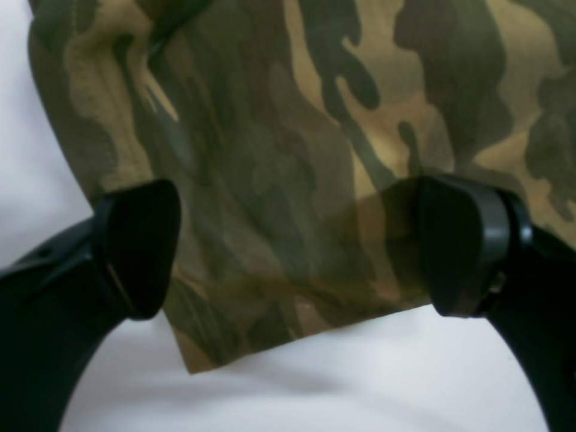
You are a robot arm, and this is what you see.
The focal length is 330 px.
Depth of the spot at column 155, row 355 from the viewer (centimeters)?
Roughly 15.3 centimeters from the viewpoint.

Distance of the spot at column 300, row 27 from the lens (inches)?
Its depth is about 4.1 inches.

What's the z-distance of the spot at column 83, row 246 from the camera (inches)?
The spot at column 83, row 246 sits about 2.7 inches away.

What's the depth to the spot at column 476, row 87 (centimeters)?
I'd estimate 10.0 centimeters.

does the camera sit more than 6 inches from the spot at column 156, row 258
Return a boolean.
False

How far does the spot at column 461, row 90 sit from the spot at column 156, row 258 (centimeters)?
It comes to 10.4 centimeters.

